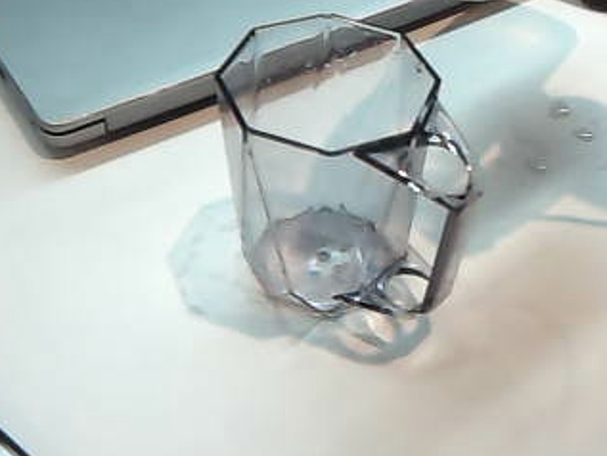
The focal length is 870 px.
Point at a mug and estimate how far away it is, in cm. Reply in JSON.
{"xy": [339, 167], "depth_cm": 29.3}
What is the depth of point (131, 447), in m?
0.316
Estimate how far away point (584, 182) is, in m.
0.433
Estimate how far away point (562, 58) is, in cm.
50.7
